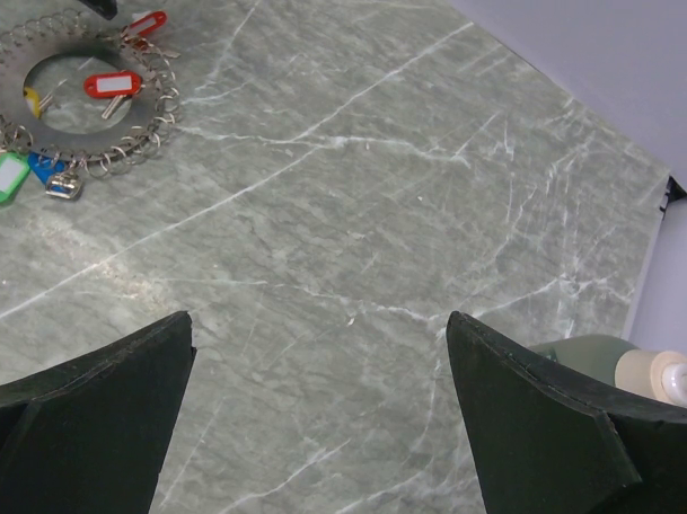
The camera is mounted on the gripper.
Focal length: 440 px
### State whether the red key at (124, 83) appears left or right of the gripper. Format: JSON
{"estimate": "left"}

### In gripper-forward terms, how far away is the red key at (124, 83) from the tips, in metres? Format: JSON
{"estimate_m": 0.304}

